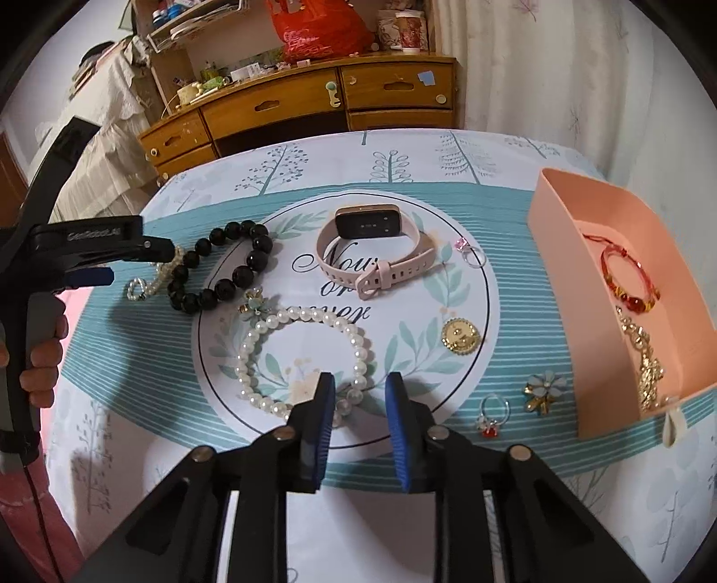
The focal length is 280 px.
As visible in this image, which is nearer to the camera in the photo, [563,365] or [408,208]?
[563,365]

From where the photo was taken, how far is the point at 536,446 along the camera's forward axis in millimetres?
101

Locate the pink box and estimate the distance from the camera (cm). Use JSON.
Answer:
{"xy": [565, 287], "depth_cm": 12.9}

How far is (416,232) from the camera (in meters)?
0.163

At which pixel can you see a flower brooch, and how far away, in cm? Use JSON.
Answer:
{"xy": [545, 391], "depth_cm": 11.3}

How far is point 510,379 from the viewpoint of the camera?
0.122 m

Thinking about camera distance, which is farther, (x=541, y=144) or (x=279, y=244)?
(x=541, y=144)

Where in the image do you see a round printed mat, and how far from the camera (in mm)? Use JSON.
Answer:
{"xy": [350, 323], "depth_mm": 153}

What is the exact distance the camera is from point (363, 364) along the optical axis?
0.137 metres

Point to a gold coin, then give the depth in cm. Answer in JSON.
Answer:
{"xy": [460, 337], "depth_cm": 13.6}

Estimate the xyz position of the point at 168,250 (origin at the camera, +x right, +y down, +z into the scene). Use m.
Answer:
(-0.146, -0.044, 0.168)

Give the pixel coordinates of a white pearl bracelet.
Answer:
[305,359]

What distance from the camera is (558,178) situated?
0.495ft

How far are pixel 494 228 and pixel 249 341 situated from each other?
7.31 inches

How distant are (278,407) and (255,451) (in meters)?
0.066

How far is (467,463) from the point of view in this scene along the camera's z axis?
2.43 inches

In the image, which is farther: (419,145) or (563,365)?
(419,145)

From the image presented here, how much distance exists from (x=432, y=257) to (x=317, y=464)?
129 mm

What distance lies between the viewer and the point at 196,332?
0.164 metres

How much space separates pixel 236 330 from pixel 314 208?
0.120m

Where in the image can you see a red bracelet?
(628,287)

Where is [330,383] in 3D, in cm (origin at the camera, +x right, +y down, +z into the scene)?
(-1.2, 3.1, 10.9)

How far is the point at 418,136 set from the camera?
0.283 metres
